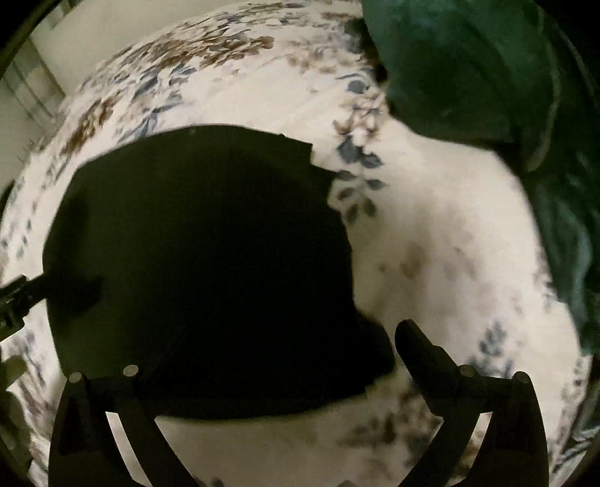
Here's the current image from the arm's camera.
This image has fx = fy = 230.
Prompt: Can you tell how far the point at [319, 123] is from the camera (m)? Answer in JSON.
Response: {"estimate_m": 0.143}

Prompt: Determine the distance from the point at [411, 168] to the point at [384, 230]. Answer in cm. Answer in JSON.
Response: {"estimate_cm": 5.0}

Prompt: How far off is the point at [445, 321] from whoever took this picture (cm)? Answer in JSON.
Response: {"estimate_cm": 10.6}

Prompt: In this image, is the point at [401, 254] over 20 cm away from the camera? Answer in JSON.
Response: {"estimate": false}

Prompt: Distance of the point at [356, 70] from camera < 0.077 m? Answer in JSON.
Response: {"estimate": false}

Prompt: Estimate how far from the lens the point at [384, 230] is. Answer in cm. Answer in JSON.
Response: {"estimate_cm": 12.3}

